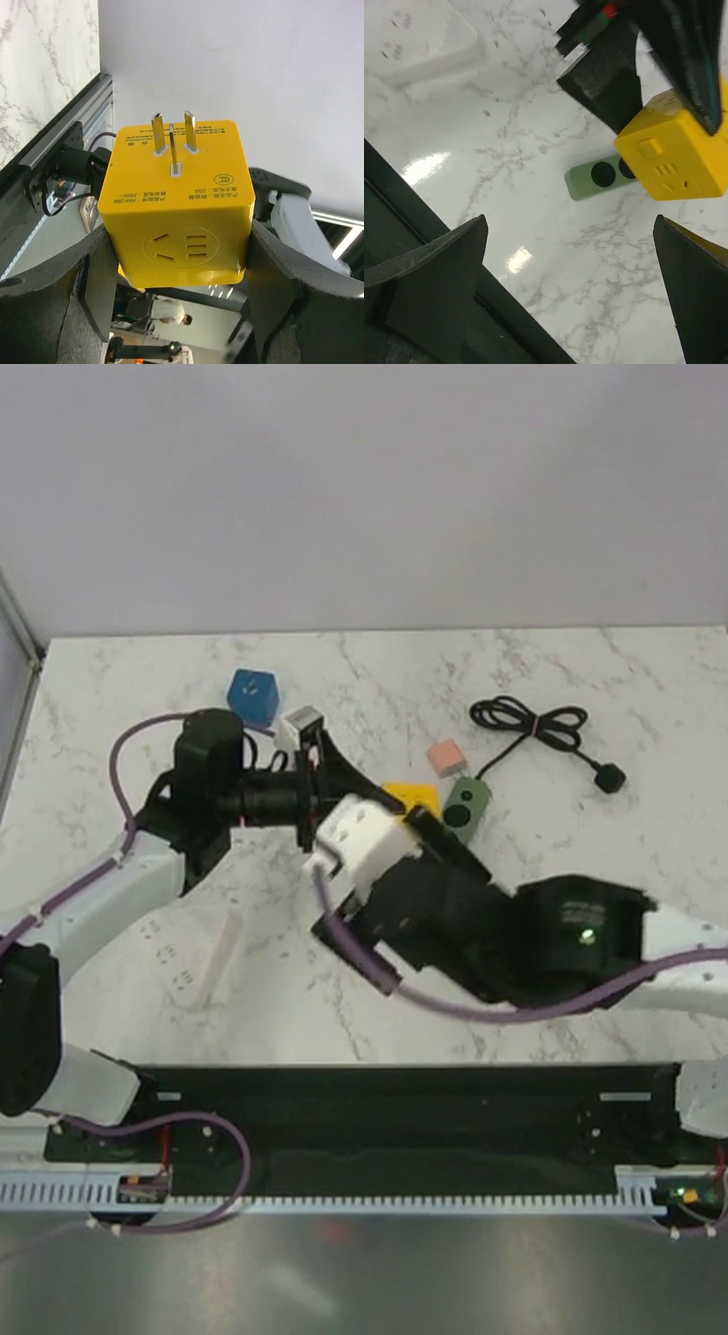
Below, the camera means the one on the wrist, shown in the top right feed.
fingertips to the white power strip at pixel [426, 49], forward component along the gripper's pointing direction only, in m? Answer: Something like 0.280 metres.
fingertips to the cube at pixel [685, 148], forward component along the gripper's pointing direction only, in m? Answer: Something like 0.046 metres.
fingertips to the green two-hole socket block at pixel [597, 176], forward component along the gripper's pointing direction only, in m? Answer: Something like 0.198 metres.
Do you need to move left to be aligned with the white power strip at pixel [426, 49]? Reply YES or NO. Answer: YES.
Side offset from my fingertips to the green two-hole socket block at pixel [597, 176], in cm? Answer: It's 3.8 centimetres to the right.
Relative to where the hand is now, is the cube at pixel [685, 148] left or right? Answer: I'm going with right.
